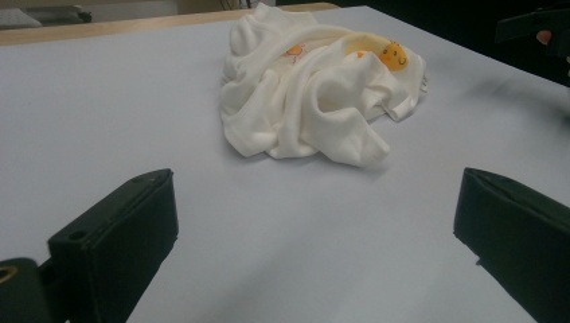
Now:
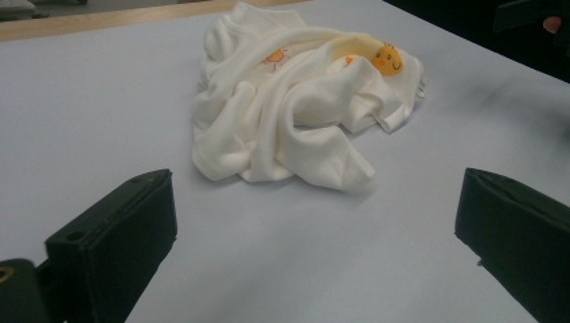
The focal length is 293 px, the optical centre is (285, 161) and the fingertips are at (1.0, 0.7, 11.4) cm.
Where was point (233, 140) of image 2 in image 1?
[262, 120]
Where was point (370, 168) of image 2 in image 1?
[385, 145]
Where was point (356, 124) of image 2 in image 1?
[368, 112]
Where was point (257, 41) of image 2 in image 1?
[279, 35]
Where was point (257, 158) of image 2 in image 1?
[284, 136]
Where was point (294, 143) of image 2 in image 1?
[319, 120]
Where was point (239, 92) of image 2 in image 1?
[267, 78]
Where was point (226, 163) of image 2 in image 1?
[256, 141]
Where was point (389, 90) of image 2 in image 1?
[396, 82]
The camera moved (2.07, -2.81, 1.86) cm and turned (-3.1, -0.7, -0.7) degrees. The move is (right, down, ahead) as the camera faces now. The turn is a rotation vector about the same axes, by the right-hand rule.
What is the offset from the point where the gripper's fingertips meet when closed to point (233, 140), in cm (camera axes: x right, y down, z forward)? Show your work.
Same point in image 1: (262, 120)
Lens distortion: small
Without the rotation = (262, 120) rotated by (3.1, 0.7, 0.7) degrees = (266, 103)
Disparity in y = 103 - 140 = -37 px
Pixels from centre = 103 - 161 = -58 px
Depth = (focal length * move down - pixels from centre * move ahead) / disparity = (293 * (-2.81) - (-58) * 1.86) / (-37) = (-823.33 - (-107.88)) / (-37) = -715.45 / (-37) = 19.3 cm
Right of the camera = (x - centre x) * depth / focal length = (233 - 285) * 19.3 / 293 = -3.4 cm
Down from the camera = (y - centre y) * depth / focal length = (140 - 161) * 19.3 / 293 = -1.4 cm
Offset = (right, down, depth) - fingertips = (-3.4, -1.4, 19.3) - (1.0, 0.7, 11.4) = (-4.4, -2.1, 7.9) cm
Between the fingers? no
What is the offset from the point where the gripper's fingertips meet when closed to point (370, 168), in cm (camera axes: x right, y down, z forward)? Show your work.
Same point in image 1: (385, 145)
Lens distortion: small
Without the rotation = (385, 145) rotated by (3.1, 0.7, 0.7) degrees = (390, 130)
Disparity in y = 130 - 168 = -38 px
Pixels from centre = 130 - 161 = -31 px
Depth = (focal length * move down - pixels from centre * move ahead) / disparity = (293 * (-2.81) - (-31) * 1.86) / (-38) = (-823.33 - (-57.66)) / (-38) = -765.67 / (-38) = 20.1 cm
Right of the camera = (x - centre x) * depth / focal length = (370 - 285) * 20.1 / 293 = 5.8 cm
Down from the camera = (y - centre y) * depth / focal length = (168 - 161) * 20.1 / 293 = 0.5 cm
Offset = (right, down, depth) - fingertips = (5.8, 0.5, 20.1) - (1.0, 0.7, 11.4) = (4.8, -0.2, 8.7) cm
Between the fingers? no
